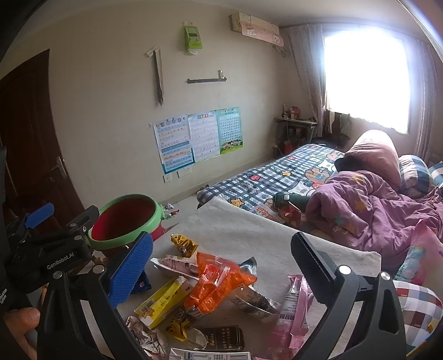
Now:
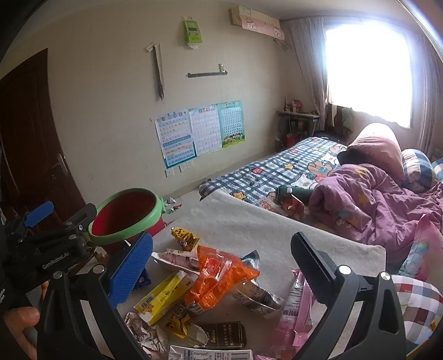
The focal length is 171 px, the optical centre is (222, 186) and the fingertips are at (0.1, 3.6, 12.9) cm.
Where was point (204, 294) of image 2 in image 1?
[204, 299]
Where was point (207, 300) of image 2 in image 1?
[207, 304]
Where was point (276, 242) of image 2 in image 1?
[273, 249]
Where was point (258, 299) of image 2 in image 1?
[255, 304]
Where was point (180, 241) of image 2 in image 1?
[180, 247]
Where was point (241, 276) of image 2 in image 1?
[239, 282]
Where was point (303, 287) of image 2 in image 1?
[299, 292]
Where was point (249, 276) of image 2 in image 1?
[246, 281]
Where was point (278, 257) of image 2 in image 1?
[275, 264]
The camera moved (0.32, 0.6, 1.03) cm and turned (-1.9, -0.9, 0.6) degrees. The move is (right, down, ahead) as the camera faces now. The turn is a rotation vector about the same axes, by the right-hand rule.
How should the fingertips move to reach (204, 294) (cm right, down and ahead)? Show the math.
Same point in image 1: (204, 299)
Lens distortion: too large to triangulate
Estimated depth ≈ 21.4 cm
Right of the camera ≈ -2.6 cm
Down from the camera ≈ 15.8 cm
Offset = (right, down, depth) - fingertips = (-2.6, 15.8, 21.4) - (0.1, 3.6, 12.9) = (-2.7, 12.2, 8.5) cm
Between the fingers? no
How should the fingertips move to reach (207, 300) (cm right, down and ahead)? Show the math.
Same point in image 1: (207, 304)
Lens distortion: too large to triangulate
Estimated depth ≈ 20.6 cm
Right of the camera ≈ -2.1 cm
Down from the camera ≈ 16.4 cm
Offset = (right, down, depth) - fingertips = (-2.1, 16.4, 20.6) - (0.1, 3.6, 12.9) = (-2.2, 12.8, 7.7) cm
Between the fingers? no
